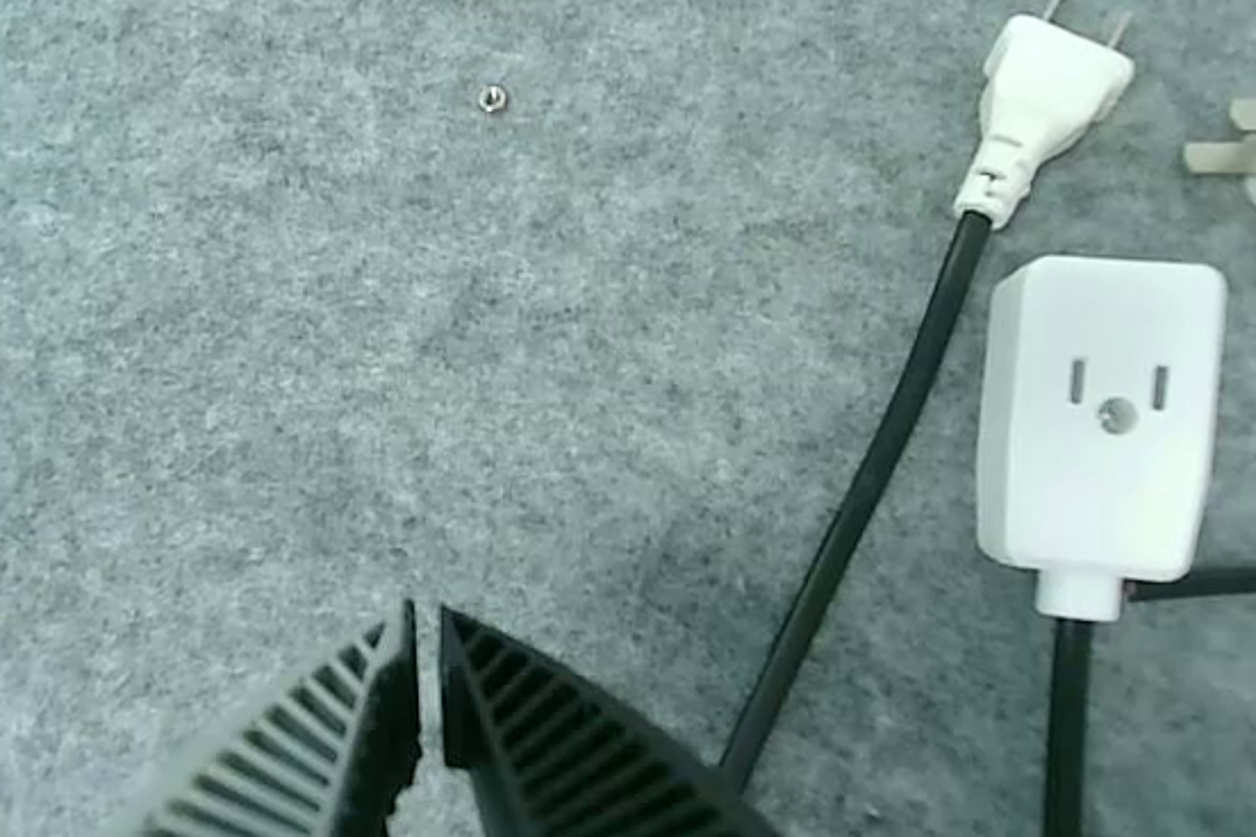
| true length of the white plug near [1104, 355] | 56mm. |
